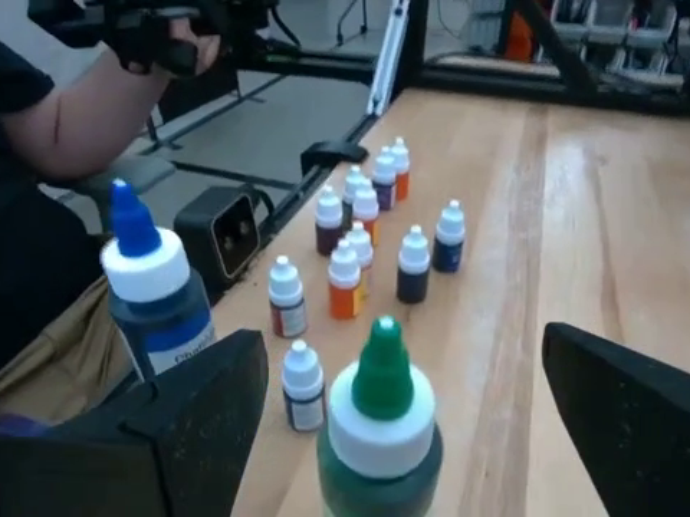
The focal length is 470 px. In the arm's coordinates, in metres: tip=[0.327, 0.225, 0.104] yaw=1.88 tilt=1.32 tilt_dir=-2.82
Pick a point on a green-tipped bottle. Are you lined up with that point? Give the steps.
Green-tipped bottle: pixel (378, 443)
Spot straight below the gripper: (408, 343)
Error right in the picture ≈ -0.007 m
Error up in the picture ≈ -0.013 m
Picture right, in the arm's axes = (cos(yaw), sin(yaw)) = (cos(1.88), sin(1.88)) = (-0.304, 0.953)
Picture up, in the arm's axes = (-sin(yaw), cos(yaw)) = (-0.953, -0.304)
Move = error right × picture right + error up × picture up = -0.007 × (-0.304, 0.953) + (-0.013) × (-0.953, -0.304) = (0.015, -0.003) m
Target = tip + move = (0.327, 0.225) + (0.015, -0.003) = (0.342, 0.222) m
Length of the move = √(0.015² + (-0.003)²) = 0.015 m
Lined up (within 0.02 m)? 0.015 < 0.02, so yes
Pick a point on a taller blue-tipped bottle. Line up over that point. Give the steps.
Taller blue-tipped bottle: pixel (157, 299)
Spot straight below the gripper: (408, 343)
Error right in the picture ≈ -0.083 m
Error up in the picture ≈ 0.048 m
Picture right, in the arm's axes = (cos(yaw), sin(yaw)) = (cos(1.88), sin(1.88)) = (-0.304, 0.953)
Picture up, in the arm's axes = (-sin(yaw), cos(yaw)) = (-0.953, -0.304)
Move = error right × picture right + error up × picture up = -0.083 × (-0.304, 0.953) + 0.048 × (-0.953, -0.304) = (-0.021, -0.094) m
Target = tip + move = (0.327, 0.225) + (-0.021, -0.094) = (0.306, 0.131) m
Length of the move = √((-0.021)² + (-0.094)²) = 0.096 m
Already lined up (within 0.02 m)? 0.096 ≥ 0.02, so no
